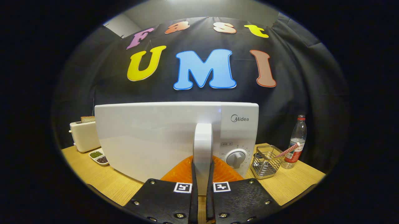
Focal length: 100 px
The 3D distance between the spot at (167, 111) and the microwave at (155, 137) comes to 2 in.
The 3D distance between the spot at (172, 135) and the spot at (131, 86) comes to 24 in.
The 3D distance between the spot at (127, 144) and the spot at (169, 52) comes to 25 in.
